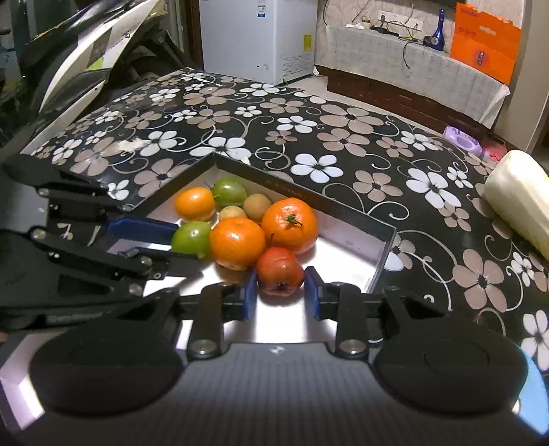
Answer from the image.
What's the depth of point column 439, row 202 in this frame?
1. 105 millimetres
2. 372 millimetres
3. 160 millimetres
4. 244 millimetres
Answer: 4
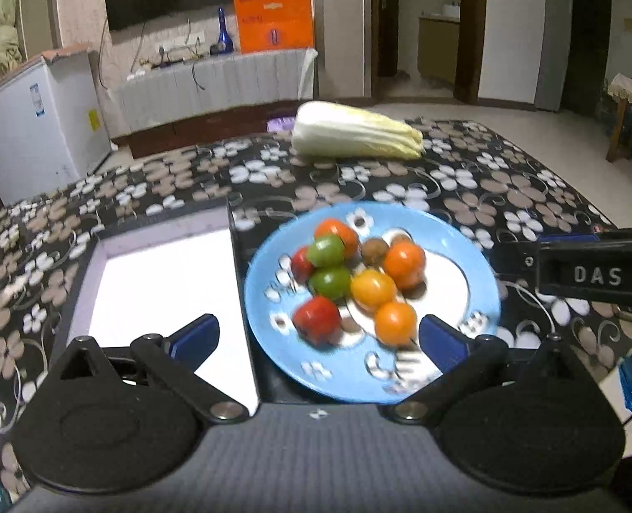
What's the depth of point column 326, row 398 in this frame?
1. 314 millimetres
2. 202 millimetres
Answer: 2
